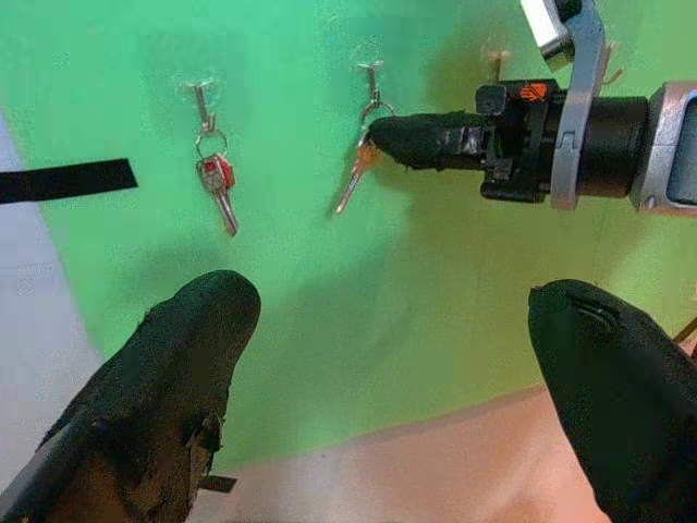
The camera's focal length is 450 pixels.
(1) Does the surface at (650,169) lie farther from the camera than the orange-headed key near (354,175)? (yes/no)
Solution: No
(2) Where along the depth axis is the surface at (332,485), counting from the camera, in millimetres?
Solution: 436 mm
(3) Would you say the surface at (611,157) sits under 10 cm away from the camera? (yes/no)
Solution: No
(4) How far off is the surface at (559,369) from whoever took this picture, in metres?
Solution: 0.086 m
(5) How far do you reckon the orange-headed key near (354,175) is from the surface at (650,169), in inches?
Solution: 6.5 in
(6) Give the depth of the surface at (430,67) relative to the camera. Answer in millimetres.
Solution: 278 mm
